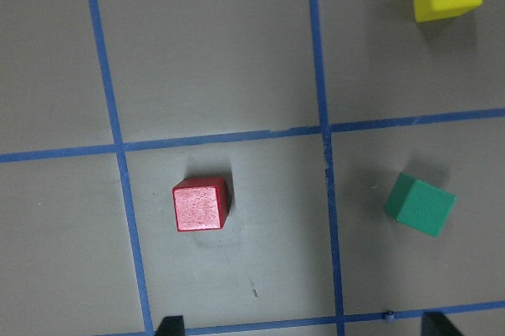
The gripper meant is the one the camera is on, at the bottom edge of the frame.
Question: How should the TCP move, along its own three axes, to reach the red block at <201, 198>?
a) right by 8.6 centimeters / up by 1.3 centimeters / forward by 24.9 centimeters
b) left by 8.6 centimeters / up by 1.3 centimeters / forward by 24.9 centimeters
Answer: b)

